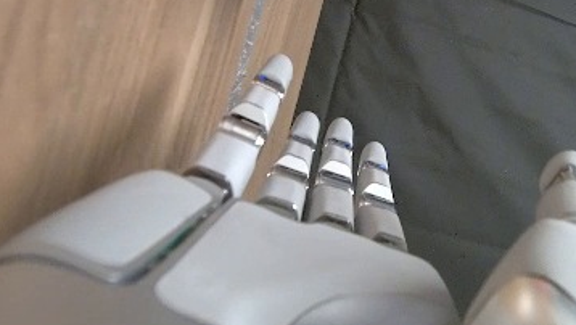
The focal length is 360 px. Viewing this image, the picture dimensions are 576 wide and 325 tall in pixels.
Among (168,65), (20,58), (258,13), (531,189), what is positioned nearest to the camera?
(20,58)

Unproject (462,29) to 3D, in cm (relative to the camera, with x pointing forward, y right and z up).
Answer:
(54.1, 29.1, 20.7)

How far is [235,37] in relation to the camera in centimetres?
27.7

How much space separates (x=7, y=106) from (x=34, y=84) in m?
0.010

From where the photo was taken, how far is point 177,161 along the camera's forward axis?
0.250m

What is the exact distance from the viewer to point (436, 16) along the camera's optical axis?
546mm

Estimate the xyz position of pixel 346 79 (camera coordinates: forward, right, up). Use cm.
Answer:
(56.3, 9.5, 12.3)

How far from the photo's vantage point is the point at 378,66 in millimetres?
557

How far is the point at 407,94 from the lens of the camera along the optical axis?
55.1 centimetres

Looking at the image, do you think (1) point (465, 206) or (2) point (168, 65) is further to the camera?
(1) point (465, 206)

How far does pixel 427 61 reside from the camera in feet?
1.796

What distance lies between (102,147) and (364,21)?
47.7 cm

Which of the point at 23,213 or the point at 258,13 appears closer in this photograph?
the point at 23,213

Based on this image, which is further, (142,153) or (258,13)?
(258,13)

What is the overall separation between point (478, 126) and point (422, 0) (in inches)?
8.55

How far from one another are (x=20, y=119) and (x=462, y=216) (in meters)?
0.552

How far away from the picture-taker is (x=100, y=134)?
176 millimetres

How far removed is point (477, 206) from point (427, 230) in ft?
0.301

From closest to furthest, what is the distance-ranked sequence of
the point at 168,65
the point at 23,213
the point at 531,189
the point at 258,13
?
the point at 23,213
the point at 168,65
the point at 258,13
the point at 531,189

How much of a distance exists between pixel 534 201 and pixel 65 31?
2.054 feet

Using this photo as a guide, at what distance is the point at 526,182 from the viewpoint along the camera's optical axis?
20.75 inches

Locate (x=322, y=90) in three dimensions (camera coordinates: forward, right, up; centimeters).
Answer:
(56.6, 5.7, 10.5)

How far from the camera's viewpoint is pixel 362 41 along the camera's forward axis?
56.0cm
